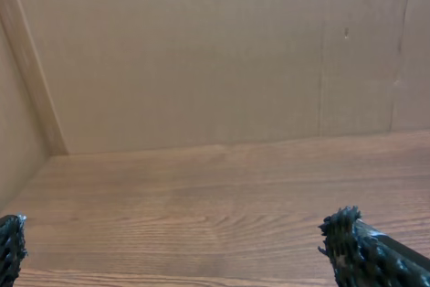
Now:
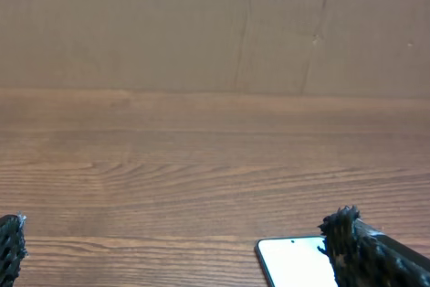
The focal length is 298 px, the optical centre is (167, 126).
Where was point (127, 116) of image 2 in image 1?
[225, 171]
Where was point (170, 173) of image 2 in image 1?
[267, 223]
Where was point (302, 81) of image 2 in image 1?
[389, 119]
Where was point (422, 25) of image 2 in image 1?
out of view
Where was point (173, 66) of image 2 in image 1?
[259, 120]
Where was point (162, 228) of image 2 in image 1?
[265, 271]
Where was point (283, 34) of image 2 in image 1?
[360, 81]
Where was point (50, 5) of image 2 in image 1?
[157, 89]
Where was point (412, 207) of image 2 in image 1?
out of view
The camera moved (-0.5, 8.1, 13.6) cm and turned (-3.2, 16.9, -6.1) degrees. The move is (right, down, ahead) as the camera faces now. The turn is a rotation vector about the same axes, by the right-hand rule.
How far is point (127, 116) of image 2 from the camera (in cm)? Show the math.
Same point in image 1: (225, 171)
Lens distortion: small
Without the rotation = (225, 171) rotated by (3.2, -16.9, 6.1) degrees = (132, 155)
Disparity in y = 155 - 116 = 39 px
Pixels from centre = 155 - 126 = 29 px
Depth = (focal length · move down - pixels from centre · move ahead) / disparity = (298 · 8.1 - 29 · 13.6) / 39 = (2413.8 - 394.4) / 39 = 2019.4 / 39 = 51.8 cm
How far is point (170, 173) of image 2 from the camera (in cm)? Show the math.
Same point in image 1: (267, 223)
Lens distortion: small
Without the rotation = (267, 223) rotated by (3.2, -16.9, 6.1) degrees = (166, 206)
Disparity in y = 206 - 173 = 33 px
Pixels from centre = 206 - 126 = 80 px
Depth = (focal length · move down - pixels from centre · move ahead) / disparity = (298 · 8.1 - 80 · 13.6) / 33 = (2413.8 - 1088) / 33 = 1325.8 / 33 = 40.2 cm
